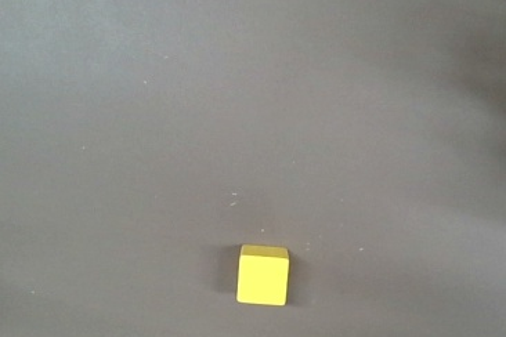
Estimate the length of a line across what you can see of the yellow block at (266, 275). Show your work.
Actual size ≈ 4.9 cm
Edges: (238, 273), (286, 277)
Size in the image = sqrt((286 - 238)^2 + (277 - 273)^2) = 48 px
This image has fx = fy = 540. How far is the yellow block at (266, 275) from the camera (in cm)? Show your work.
Depth = focal length * actual size / size in the image = 540 * 4.9 / 48 = 55.1 cm
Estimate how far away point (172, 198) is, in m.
0.578
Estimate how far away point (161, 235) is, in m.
0.583
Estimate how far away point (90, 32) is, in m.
0.554
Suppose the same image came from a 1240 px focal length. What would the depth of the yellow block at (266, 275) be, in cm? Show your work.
Depth = focal length * actual size / size in the image = 1240 * 4.9 / 48 = 126.6 cm
